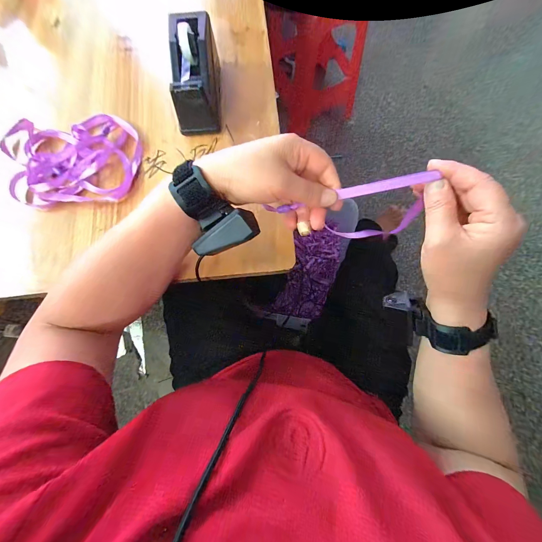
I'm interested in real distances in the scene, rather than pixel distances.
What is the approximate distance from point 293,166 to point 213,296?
550mm

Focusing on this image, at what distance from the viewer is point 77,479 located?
149 millimetres

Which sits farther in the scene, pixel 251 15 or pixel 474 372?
pixel 251 15

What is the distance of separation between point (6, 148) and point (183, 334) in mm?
481

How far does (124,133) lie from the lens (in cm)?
36.4

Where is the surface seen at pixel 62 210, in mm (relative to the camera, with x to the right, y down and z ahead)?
(-296, -84, 335)

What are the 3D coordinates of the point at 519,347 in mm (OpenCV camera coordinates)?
(1016, 316, 963)

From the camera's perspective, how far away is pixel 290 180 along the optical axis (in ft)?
0.696

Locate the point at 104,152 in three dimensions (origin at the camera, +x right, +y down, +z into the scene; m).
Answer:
(-0.237, -0.168, 0.338)

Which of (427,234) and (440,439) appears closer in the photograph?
(427,234)

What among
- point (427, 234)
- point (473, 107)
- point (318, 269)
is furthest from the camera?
point (473, 107)

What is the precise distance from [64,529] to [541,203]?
5.743 ft

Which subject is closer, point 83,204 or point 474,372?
point 474,372

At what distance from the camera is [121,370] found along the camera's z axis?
3.186ft

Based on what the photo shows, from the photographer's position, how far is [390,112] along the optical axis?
50.56 inches

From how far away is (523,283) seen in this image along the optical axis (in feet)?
3.375

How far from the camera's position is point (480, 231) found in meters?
0.195

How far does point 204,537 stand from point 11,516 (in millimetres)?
105

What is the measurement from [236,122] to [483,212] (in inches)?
13.46

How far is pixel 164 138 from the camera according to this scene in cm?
36.4

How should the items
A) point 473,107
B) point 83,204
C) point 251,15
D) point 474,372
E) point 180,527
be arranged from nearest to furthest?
point 180,527 → point 474,372 → point 83,204 → point 251,15 → point 473,107

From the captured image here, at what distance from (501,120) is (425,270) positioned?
5.539 ft

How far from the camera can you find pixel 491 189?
191mm
